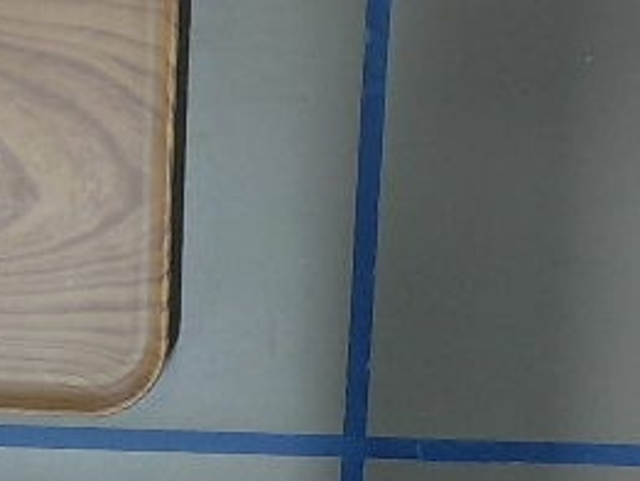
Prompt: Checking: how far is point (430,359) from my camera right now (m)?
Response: 0.499

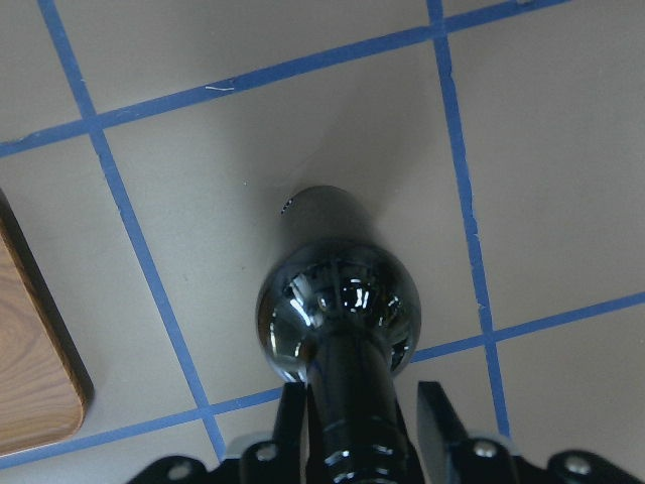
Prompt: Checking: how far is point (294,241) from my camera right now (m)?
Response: 0.221

